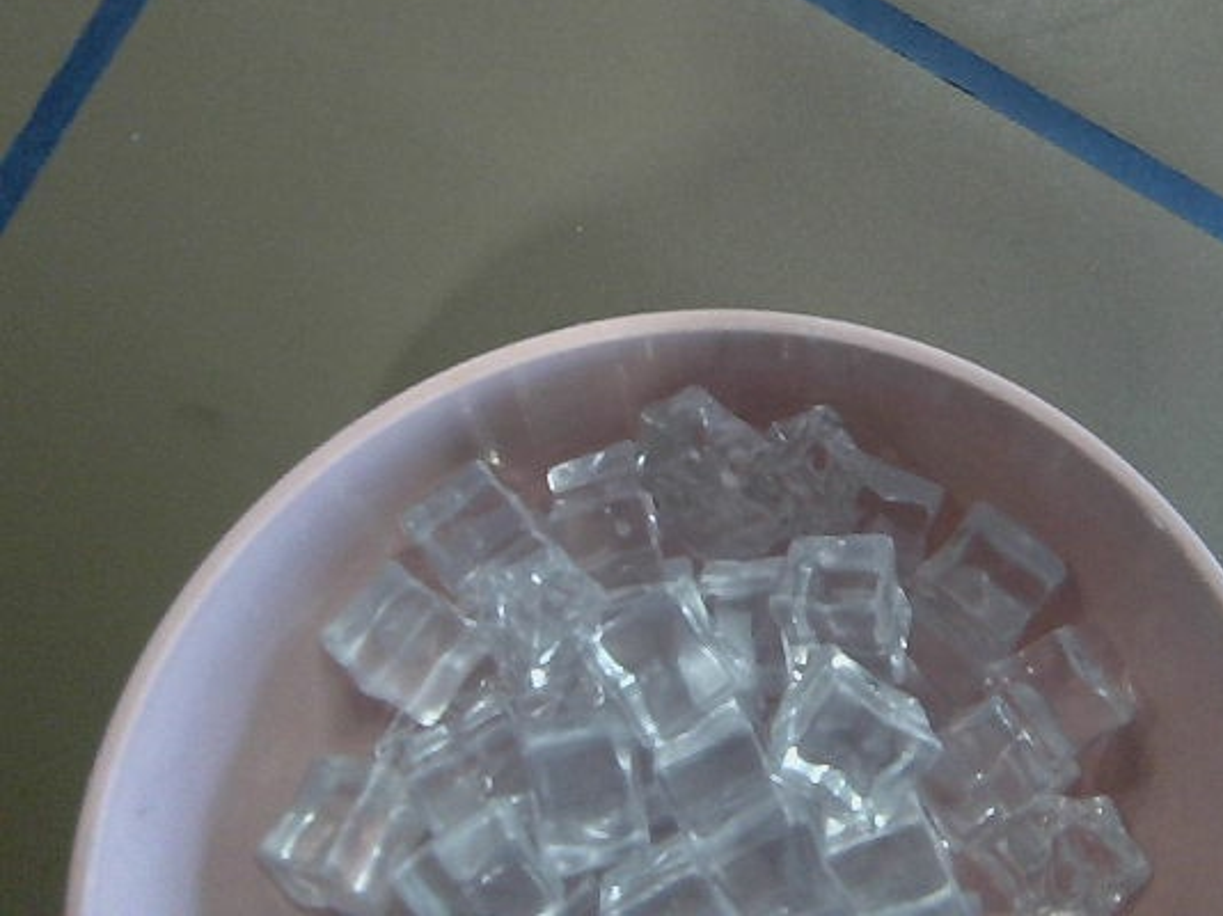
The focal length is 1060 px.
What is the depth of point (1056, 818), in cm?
21.4
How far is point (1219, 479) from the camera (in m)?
0.27
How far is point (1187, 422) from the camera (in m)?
0.27
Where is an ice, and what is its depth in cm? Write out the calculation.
Position in the image: (333, 853)
Endpoints: (289, 809), (397, 860)
Apparent span = sqrt((397 - 289)^2 + (860 - 809)^2) = 119 px
Physical span ≈ 2.5 cm
Depth = focal length * physical span / apparent span = 1060 * 2.5 / 119 = 22.3 cm
